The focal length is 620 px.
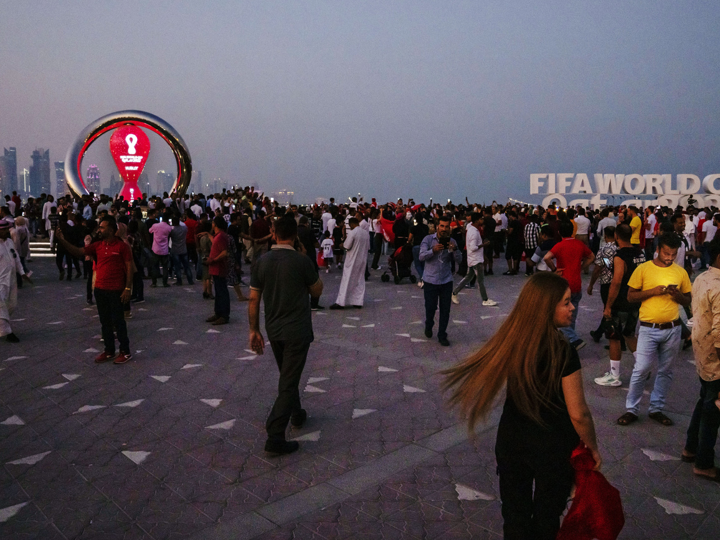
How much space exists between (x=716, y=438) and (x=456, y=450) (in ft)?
6.19

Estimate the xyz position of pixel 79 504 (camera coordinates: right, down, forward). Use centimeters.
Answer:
(-185, 155, 413)

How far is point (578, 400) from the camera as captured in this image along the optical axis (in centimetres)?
257

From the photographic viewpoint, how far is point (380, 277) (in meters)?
16.1

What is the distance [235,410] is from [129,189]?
88.3 feet

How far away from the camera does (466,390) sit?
2696mm

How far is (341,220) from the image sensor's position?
1916 cm

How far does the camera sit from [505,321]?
108 inches

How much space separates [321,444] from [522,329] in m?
2.93

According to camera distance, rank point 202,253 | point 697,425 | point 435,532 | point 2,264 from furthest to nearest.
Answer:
point 202,253, point 2,264, point 697,425, point 435,532

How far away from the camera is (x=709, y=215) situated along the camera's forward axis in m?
17.8

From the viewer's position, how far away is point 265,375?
7.02 meters

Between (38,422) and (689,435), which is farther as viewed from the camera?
(38,422)

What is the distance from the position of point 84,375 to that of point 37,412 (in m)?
1.19

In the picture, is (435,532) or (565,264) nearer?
(435,532)

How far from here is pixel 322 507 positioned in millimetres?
4020

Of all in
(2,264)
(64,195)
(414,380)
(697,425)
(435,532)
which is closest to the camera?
(435,532)

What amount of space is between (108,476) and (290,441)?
136 centimetres

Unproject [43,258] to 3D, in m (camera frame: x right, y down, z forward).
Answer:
(-10.39, -0.39, 20.55)

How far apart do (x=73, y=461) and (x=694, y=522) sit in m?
4.40

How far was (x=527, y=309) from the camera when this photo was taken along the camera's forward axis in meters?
2.62

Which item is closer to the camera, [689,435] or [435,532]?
[435,532]

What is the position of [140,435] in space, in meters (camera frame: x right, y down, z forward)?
(-1.88, 1.42, 5.33)
